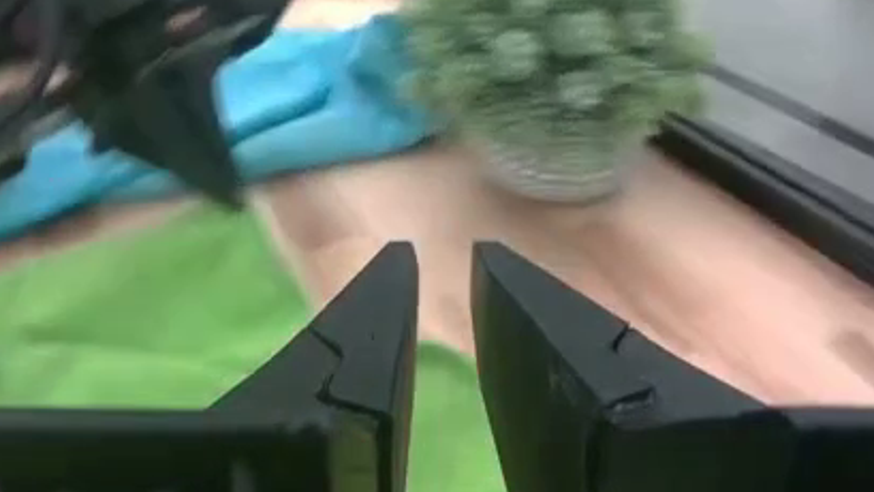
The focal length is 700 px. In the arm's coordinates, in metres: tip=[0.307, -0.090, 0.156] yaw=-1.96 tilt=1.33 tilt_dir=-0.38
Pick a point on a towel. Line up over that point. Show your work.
Towel: at (129, 324)
Going straight down, the gripper lands: below the image
Gap right in the image ≈ -0.140 m
Gap up in the image ≈ 0.152 m
Image right, in the arm's axes = (cos(yaw), sin(yaw)) = (cos(-1.96), sin(-1.96)) = (-0.379, -0.925)
Image up, in the arm's axes = (-sin(yaw), cos(yaw)) = (0.925, -0.379)
Move = gap right × image right + gap up × image up = -0.140 × (-0.379, -0.925) + 0.152 × (0.925, -0.379) = (0.194, 0.072) m
Goal = tip + move = (0.307, -0.090) + (0.194, 0.072) = (0.501, -0.018) m
Distance to move = √(0.194² + 0.072²) = 0.207 m
Lined up before the move (within 0.02 m)? 0.207 ≥ 0.02, so no
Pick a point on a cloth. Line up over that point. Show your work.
Cloth: at (315, 112)
Going straight down, the gripper lands: below the image
Gap right in the image ≈ -0.061 m
Gap up in the image ≈ 0.334 m
Image right, in the arm's axes = (cos(yaw), sin(yaw)) = (cos(-1.96), sin(-1.96)) = (-0.379, -0.925)
Image up, in the arm's axes = (-sin(yaw), cos(yaw)) = (0.925, -0.379)
Move = gap right × image right + gap up × image up = -0.061 × (-0.379, -0.925) + 0.334 × (0.925, -0.379) = (0.332, -0.070) m
Goal = tip + move = (0.307, -0.090) + (0.332, -0.070) = (0.639, -0.160) m
Distance to move = √(0.332² + (-0.070)²) = 0.339 m
Lined up before the move (within 0.02 m)? 0.339 ≥ 0.02, so no
